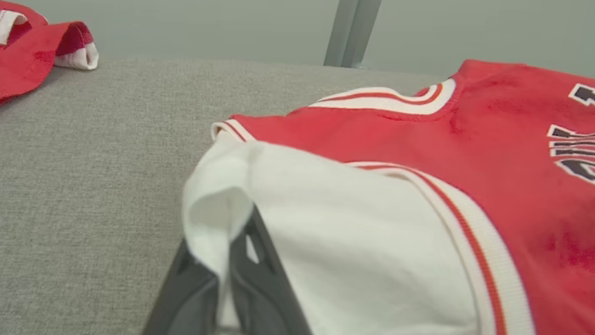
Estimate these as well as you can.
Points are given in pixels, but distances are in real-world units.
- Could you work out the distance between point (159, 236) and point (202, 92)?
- approx 14.7 cm
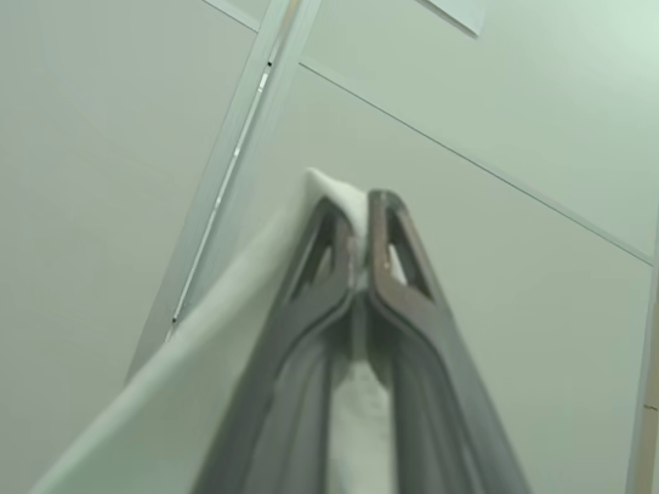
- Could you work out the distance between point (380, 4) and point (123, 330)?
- approx 54.3 cm
